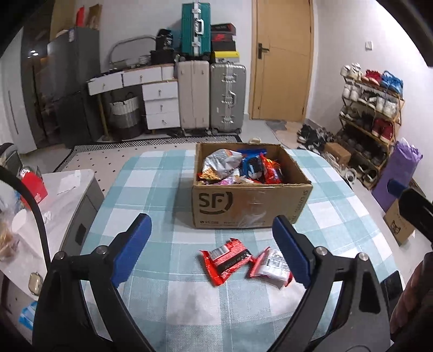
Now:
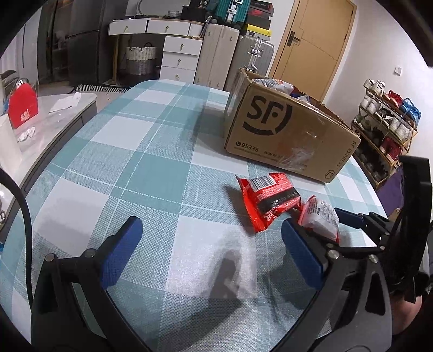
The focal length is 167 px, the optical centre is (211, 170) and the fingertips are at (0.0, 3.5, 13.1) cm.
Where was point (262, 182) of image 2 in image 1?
[217, 253]
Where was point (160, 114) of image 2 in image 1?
[146, 200]
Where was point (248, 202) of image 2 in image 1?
[210, 267]
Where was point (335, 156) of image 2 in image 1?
[289, 207]
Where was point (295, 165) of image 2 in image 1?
[254, 223]
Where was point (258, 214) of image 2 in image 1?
[217, 274]
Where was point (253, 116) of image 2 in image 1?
[204, 205]
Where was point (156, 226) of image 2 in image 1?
[156, 289]
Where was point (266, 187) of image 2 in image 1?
[221, 256]
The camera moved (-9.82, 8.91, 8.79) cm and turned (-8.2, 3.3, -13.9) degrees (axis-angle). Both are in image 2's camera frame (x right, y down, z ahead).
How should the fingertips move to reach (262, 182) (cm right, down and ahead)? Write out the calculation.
Match in image 1: (217, 253)
Lens distortion: small
Corrected for the turn = (217, 253) rotated by (8.2, -3.3, 13.9) degrees = (191, 223)
Shift in x = 191 - 262 = -71 px
Pixels from centre = 191 - 211 = -20 px
Depth = (focal length × move right - pixels from centre × move ahead) / shift = (167 × (-9.82) - (-20) × 8.79) / (-71) = (-1639.94 - (-175.8)) / (-71) = -1464.14 / (-71) = 20.6 cm
Right of the camera ≈ 6.4 cm
Down from the camera ≈ 1.6 cm
Offset = (right, down, depth) - fingertips = (6.4, 1.6, 20.6) - (0.0, 3.5, 13.1) = (6.4, -1.9, 7.5) cm
Between the fingers? no
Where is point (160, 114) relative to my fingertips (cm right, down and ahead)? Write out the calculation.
Match in image 1: (146, 200)
Lens distortion: too large to triangulate
Depth by eye ≈ 32.0 cm
Right of the camera ≈ -10.5 cm
Down from the camera ≈ -11.4 cm
Offset = (right, down, depth) - fingertips = (-10.5, -11.4, 32.0) - (0.0, 3.5, 13.1) = (-10.5, -14.9, 18.9) cm
Between the fingers? no
